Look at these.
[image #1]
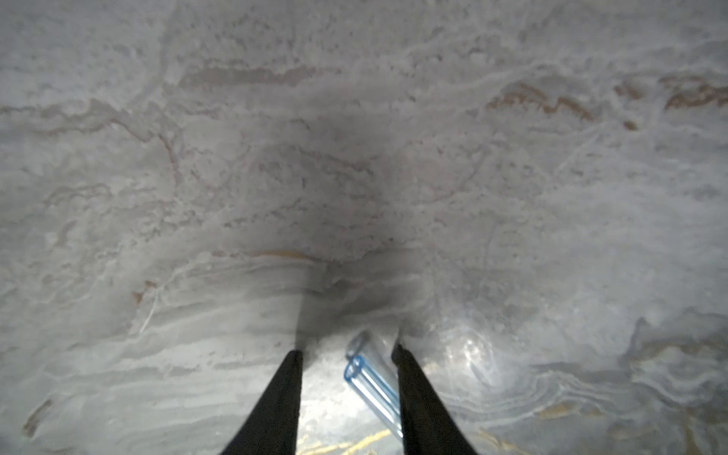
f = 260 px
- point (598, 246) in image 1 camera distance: 3.4 inches
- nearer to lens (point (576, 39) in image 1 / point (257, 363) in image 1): point (576, 39) in image 1
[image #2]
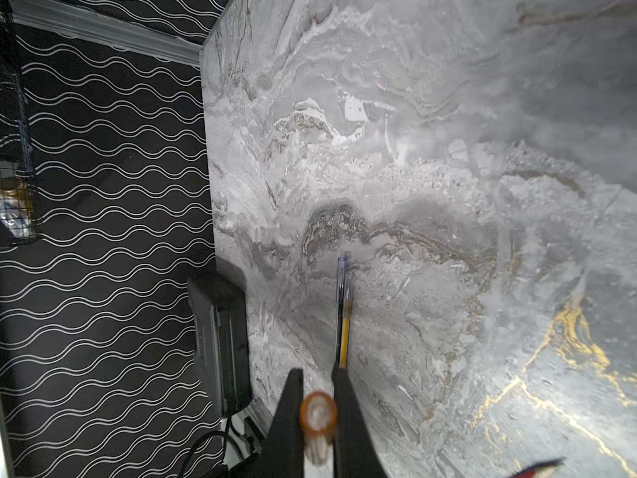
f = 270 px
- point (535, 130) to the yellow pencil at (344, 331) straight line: 9.2 inches
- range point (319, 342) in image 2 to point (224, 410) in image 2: 11.9 inches
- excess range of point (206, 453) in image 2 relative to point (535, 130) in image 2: 22.5 inches
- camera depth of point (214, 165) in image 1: 3.5 inches
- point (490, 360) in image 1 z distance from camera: 3.7 inches
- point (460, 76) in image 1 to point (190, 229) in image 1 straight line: 4.1 inches
